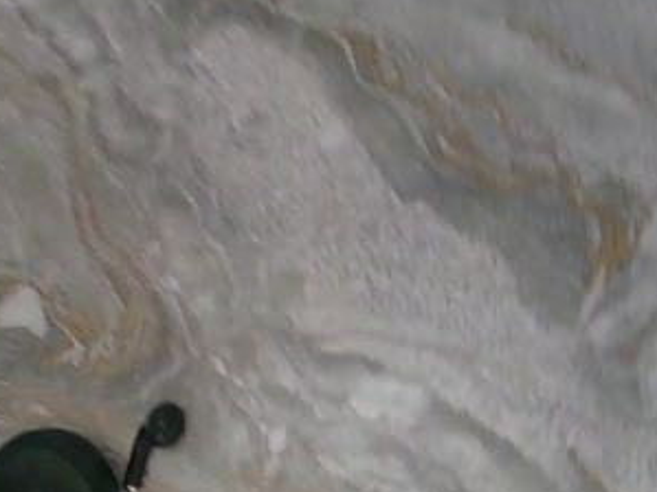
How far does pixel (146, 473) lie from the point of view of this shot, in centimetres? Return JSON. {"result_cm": 27.7}
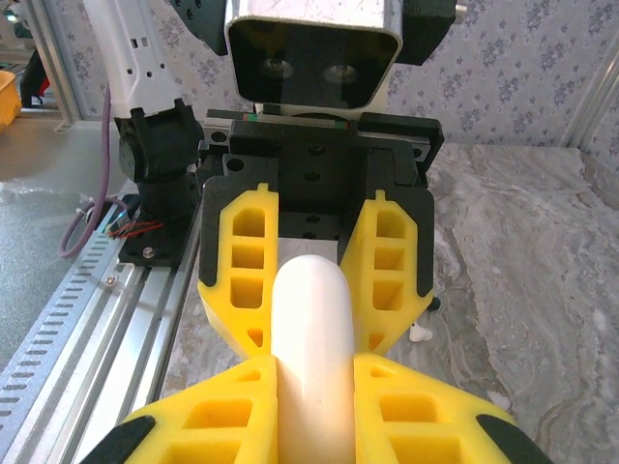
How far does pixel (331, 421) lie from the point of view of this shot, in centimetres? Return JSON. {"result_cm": 7.7}
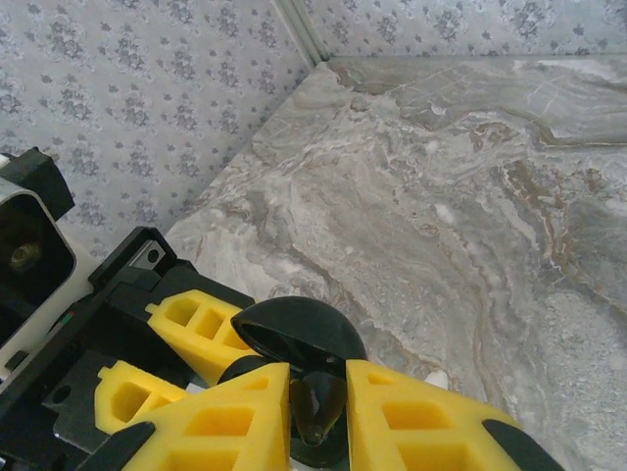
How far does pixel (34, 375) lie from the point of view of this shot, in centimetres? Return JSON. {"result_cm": 12.8}
